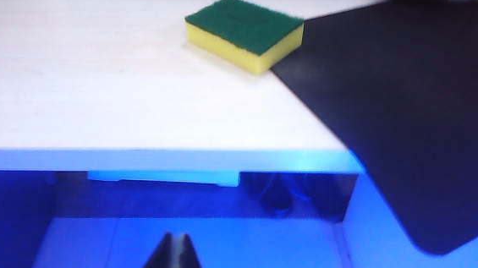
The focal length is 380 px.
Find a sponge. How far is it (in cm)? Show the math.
Location: (245, 34)
Edges: (187, 17), (291, 50)
Size in pixels = sqrt((291 - 187)^2 + (50 - 17)^2) = 109 px
True size: about 11.2 cm
Distance from the camera = focal length * true size / size in pixels = 380 * 11.2 / 109 = 39.0 cm
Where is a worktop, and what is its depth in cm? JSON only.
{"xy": [64, 77], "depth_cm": 36.3}
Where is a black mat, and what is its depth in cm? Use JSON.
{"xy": [393, 102], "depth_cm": 32.2}
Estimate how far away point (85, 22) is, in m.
0.450
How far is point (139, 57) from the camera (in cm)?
38.9
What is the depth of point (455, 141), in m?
0.286
